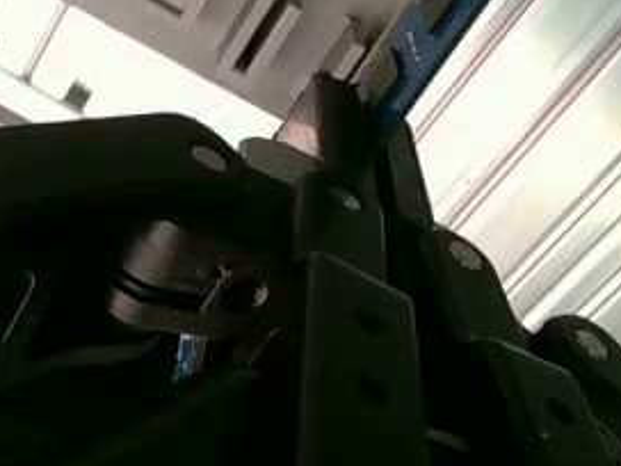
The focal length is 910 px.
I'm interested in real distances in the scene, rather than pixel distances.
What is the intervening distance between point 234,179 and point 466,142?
0.26m

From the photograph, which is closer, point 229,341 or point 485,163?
point 229,341

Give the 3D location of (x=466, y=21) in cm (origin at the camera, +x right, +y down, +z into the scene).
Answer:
(2.7, -3.6, 15.5)

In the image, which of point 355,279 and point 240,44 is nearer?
point 355,279

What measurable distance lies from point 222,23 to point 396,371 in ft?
0.83

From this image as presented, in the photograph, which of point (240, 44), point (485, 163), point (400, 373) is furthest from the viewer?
point (485, 163)

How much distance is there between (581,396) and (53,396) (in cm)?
6.0

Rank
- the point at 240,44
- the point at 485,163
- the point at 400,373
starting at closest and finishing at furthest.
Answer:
1. the point at 400,373
2. the point at 240,44
3. the point at 485,163

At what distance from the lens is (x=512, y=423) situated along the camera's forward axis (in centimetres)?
9.5

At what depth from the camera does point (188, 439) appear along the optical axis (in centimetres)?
8.1

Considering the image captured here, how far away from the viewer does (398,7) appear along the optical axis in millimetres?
326

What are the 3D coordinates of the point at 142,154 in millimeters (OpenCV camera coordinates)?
(-20, -10, 110)

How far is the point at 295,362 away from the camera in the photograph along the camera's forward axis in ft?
0.29

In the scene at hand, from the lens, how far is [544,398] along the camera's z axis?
101 mm

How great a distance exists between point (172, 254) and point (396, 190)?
46mm

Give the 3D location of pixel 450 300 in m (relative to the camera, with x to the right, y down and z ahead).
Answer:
(0.019, 0.009, 0.122)

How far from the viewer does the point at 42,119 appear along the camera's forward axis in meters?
0.36

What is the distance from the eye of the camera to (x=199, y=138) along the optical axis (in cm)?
12.0

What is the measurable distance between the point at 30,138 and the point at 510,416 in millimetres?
61

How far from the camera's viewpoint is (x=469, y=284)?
0.421ft

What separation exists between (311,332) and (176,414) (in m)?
0.02

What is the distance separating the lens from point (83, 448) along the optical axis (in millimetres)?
75

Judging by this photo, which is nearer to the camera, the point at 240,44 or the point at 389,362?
the point at 389,362
